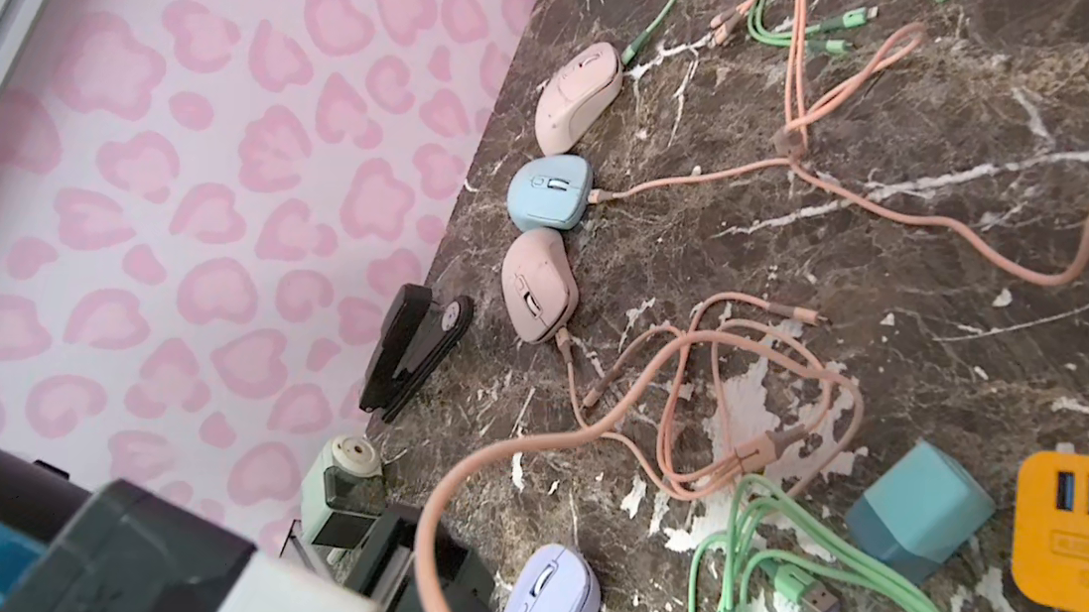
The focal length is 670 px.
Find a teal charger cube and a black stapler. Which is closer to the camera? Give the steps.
Teal charger cube: at (927, 506), depth ≈ 25.3 cm
Black stapler: at (424, 328), depth ≈ 65.6 cm
Depths: 25.3 < 65.6
Answer: teal charger cube
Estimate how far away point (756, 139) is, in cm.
44.3
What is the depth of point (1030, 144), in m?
0.31
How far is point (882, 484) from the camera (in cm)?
26.8
